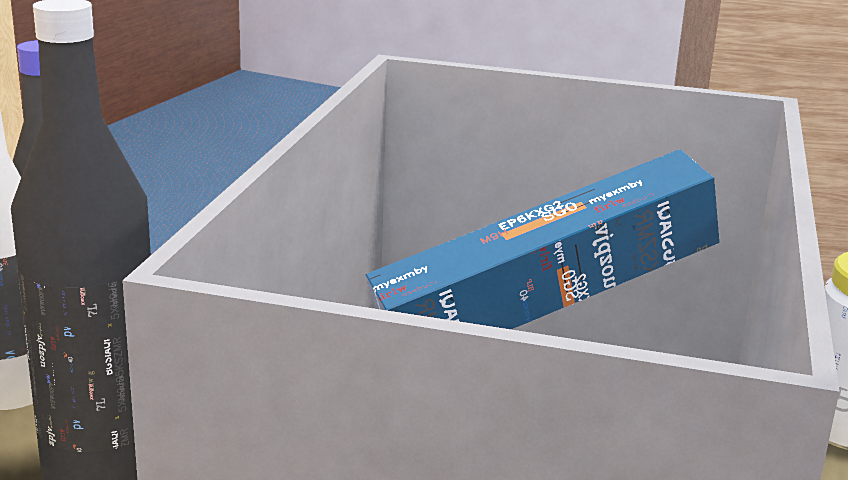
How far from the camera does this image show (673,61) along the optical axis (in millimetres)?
3968

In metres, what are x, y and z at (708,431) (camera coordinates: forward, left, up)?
(0.466, -0.114, -0.077)

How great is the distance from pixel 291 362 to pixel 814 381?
21.5cm

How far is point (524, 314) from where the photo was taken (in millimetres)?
662

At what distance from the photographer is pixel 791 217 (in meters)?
0.63

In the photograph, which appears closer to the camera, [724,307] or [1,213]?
[1,213]

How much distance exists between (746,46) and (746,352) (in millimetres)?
1276

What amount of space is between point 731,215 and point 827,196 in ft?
4.40

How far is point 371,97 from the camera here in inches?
32.49

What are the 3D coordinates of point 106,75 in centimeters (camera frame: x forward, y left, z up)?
(398.4, 108.8, 56.4)

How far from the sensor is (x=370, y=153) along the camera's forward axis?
84.3cm

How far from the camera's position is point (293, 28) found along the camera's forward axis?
4565 millimetres

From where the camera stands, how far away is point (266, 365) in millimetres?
506

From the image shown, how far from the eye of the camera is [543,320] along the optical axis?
90.5cm

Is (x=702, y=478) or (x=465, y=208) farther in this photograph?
(x=465, y=208)

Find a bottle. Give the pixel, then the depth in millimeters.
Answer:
(77,260), 646 millimeters

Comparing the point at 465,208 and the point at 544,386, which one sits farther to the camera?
the point at 465,208

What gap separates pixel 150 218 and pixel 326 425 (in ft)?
9.56
